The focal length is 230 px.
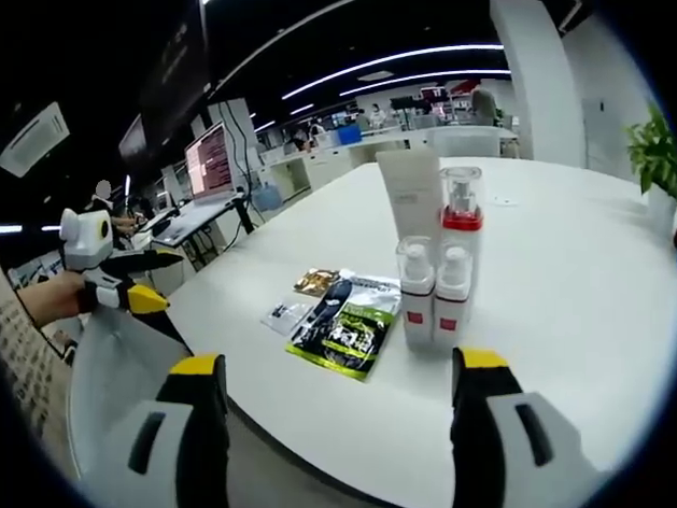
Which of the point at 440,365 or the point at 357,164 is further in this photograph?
the point at 357,164

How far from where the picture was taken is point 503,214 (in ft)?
1.270

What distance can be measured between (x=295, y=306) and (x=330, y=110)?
5.634 m

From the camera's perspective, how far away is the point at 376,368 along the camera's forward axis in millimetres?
211

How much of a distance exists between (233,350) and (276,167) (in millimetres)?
3733

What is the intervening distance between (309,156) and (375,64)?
2936 mm

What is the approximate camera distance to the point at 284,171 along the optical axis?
363.0 centimetres

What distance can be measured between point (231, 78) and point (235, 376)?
15.308 ft

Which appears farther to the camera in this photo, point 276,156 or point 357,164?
point 276,156

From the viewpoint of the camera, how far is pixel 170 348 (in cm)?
27.4

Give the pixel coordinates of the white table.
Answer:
(554, 266)

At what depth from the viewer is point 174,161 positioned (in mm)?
3759

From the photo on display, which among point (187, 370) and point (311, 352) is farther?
point (311, 352)

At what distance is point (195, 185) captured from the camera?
0.716 metres

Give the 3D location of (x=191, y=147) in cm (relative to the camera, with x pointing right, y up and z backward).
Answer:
(-55.3, 39.9, -64.8)

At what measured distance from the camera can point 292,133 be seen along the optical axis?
489.8 centimetres

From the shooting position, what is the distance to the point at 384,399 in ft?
0.584

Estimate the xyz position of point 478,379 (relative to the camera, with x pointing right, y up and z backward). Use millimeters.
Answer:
(55, -50, -66)
